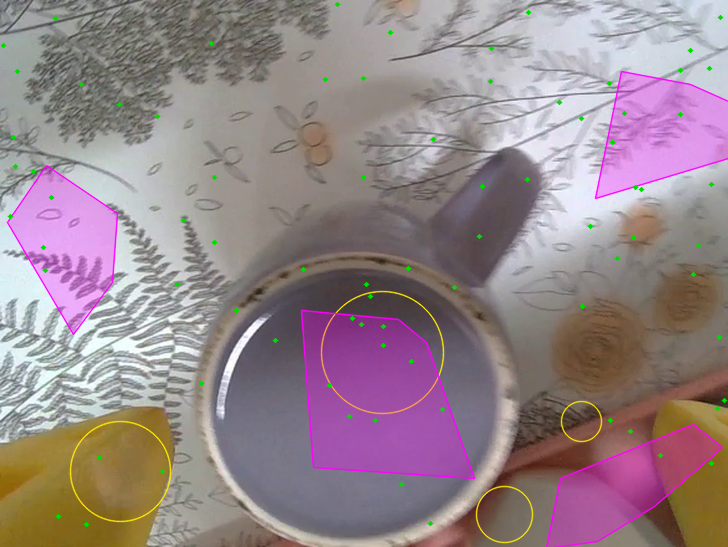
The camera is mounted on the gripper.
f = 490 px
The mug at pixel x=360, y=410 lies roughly 0.02 m from the fingertips.
